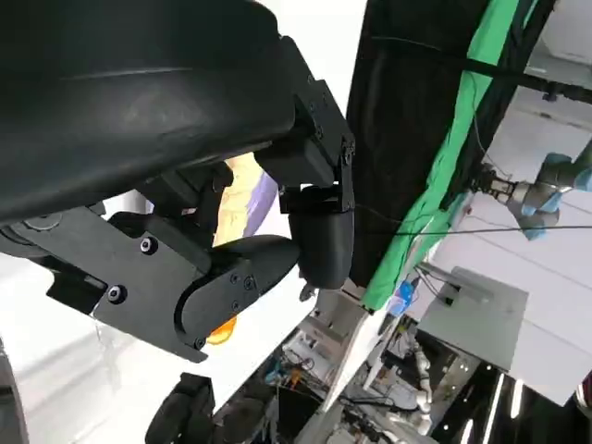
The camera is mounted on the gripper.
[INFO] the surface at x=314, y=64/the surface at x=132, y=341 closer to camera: The surface at x=132, y=341.
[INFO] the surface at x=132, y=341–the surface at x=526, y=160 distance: 201.7cm.
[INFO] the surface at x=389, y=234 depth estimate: 105.4cm.
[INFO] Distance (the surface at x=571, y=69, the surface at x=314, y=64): 146.6cm.
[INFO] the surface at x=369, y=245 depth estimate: 110.1cm.
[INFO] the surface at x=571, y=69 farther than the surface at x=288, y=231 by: 80.5cm.
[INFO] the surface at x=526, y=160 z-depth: 184.1cm.
